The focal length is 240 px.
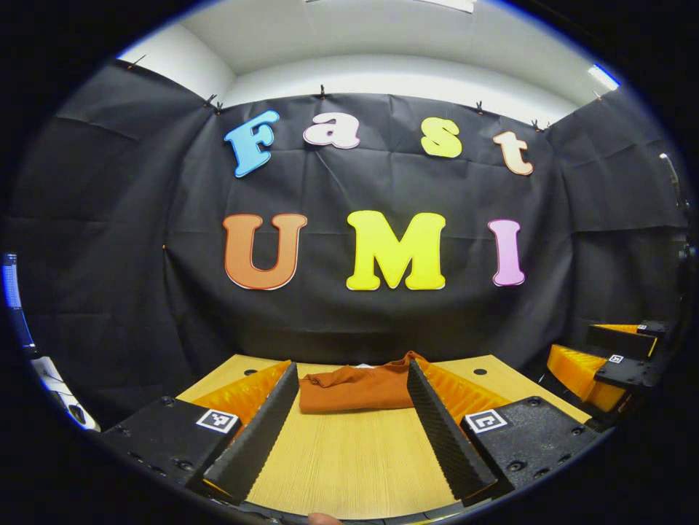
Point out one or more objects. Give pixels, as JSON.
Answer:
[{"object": "rust-orange garment", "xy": [357, 391]}, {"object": "wooden table", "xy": [346, 459]}]

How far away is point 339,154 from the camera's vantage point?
849 mm

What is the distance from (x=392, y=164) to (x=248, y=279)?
0.765m

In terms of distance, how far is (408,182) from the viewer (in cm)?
84.3

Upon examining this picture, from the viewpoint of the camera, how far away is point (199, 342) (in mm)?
828

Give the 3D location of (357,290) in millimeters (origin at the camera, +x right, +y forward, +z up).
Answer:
(30, 827, -114)

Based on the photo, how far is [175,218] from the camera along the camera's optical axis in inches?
32.47

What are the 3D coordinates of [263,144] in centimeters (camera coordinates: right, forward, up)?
(-38.6, 86.6, 59.9)

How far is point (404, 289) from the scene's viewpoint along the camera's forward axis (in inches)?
32.38

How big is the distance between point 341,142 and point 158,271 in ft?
3.254

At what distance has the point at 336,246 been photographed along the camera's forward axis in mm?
852

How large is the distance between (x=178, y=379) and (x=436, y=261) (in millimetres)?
1275

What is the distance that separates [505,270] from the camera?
80.6 centimetres

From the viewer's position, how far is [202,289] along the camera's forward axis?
0.829 meters

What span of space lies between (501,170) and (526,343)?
91.3 centimetres
